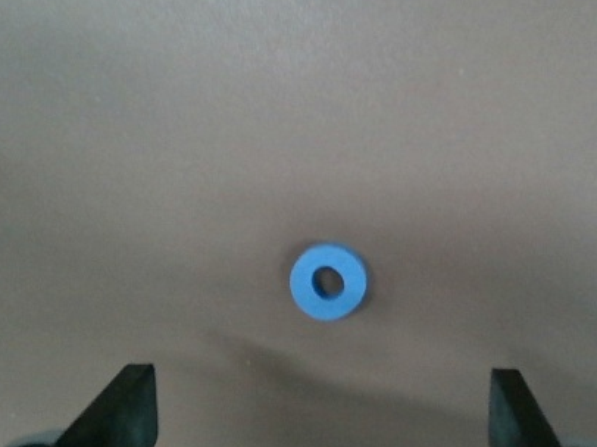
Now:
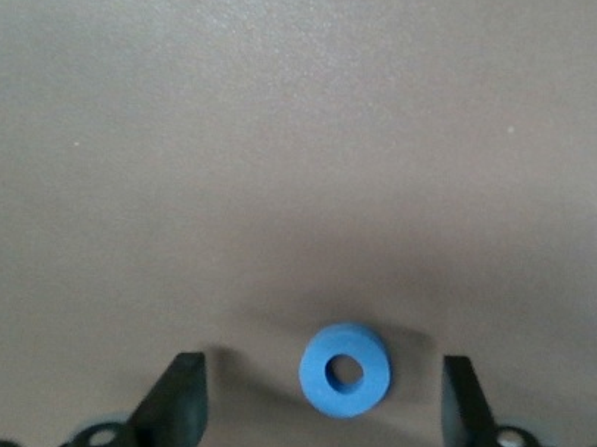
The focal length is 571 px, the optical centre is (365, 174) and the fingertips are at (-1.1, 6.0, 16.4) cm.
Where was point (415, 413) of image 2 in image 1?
[389, 318]
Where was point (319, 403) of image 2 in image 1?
[306, 308]
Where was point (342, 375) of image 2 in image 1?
[326, 284]
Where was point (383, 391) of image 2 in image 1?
[360, 297]
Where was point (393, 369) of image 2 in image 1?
[369, 279]
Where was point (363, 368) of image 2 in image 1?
[344, 278]
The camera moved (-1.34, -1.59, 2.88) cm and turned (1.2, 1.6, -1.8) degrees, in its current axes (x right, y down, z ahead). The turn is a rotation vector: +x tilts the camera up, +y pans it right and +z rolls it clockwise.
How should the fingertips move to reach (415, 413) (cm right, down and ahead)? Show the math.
Same point in image 1: (389, 318)
Lens distortion: small
Without the rotation = (389, 318) rotated by (-1.2, -1.6, 1.8) degrees = (368, 331)
Parallax in y = 331 - 413 = -82 px
Pixels from centre = 331 - 174 = 157 px
Depth = (focal length · move down - pixels from centre · move ahead) / parallax = (571 · (-1.59) - 157 · 2.88) / (-82) = (-907.89 - 452.16) / (-82) = -1360.05 / (-82) = 16.6 cm
Right of the camera = (x - centre x) · depth / focal length = (415 - 365) · 16.6 / 571 = 1.5 cm
Down from the camera = (y - centre y) · depth / focal length = (413 - 174) · 16.6 / 571 = 6.9 cm
Offset = (right, down, depth) - fingertips = (1.5, 6.9, 16.6) - (-1.1, 6.0, 16.4) = (2.6, 0.9, 0.2) cm
Between the fingers? maybe
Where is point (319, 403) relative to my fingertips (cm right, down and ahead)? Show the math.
Same point in image 1: (306, 308)
Lens distortion: small
Without the rotation = (306, 308) rotated by (-1.2, -1.6, 1.8) degrees = (285, 319)
Parallax in y = 319 - 403 = -84 px
Pixels from centre = 319 - 174 = 145 px
Depth = (focal length · move down - pixels from centre · move ahead) / parallax = (571 · (-1.59) - 145 · 2.88) / (-84) = (-907.89 - 417.6) / (-84) = -1325.49 / (-84) = 15.8 cm
Right of the camera = (x - centre x) · depth / focal length = (319 - 365) · 15.8 / 571 = -1.3 cm
Down from the camera = (y - centre y) · depth / focal length = (403 - 174) · 15.8 / 571 = 6.3 cm
Offset = (right, down, depth) - fingertips = (-1.3, 6.3, 15.8) - (-1.1, 6.0, 16.4) = (-0.2, 0.3, -0.6) cm
Between the fingers? yes
